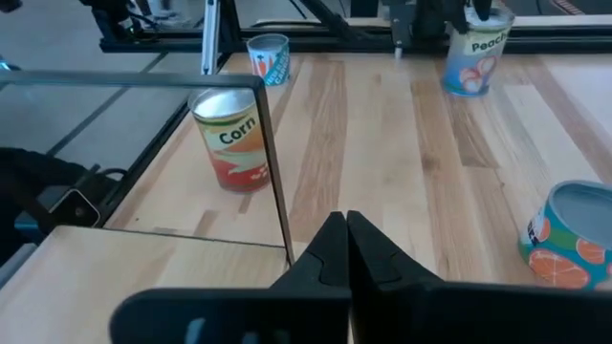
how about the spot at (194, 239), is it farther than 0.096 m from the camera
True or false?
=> True
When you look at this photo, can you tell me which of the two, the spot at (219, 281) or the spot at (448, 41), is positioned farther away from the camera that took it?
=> The spot at (448, 41)
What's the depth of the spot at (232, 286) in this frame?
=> 0.205 m
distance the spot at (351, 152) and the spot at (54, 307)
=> 0.293 m
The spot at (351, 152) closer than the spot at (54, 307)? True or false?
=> False
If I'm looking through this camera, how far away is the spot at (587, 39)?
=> 0.510 m
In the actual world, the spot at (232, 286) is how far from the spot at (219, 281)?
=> 0.010 m
